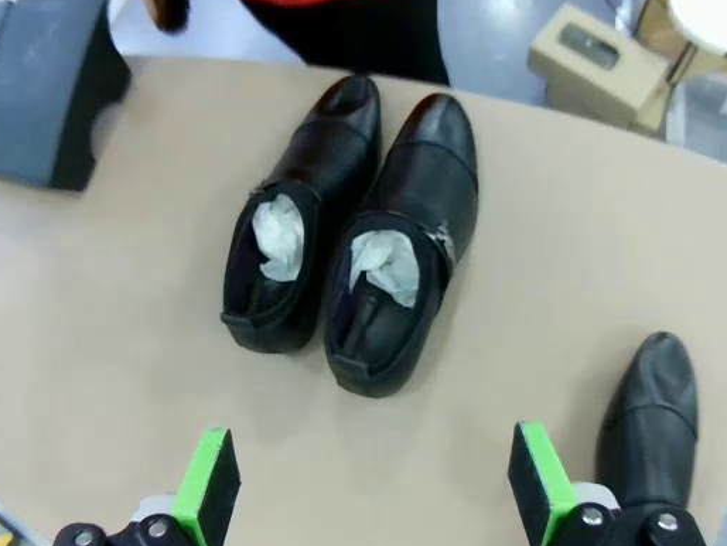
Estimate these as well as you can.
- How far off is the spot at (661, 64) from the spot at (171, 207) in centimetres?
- 128.5 cm
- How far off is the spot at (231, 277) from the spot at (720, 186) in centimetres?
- 45.7 cm
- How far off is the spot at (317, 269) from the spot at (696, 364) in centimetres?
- 33.6 cm
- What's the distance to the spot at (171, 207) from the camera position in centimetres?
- 51.2 cm
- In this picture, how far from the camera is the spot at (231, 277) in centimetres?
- 39.5 cm
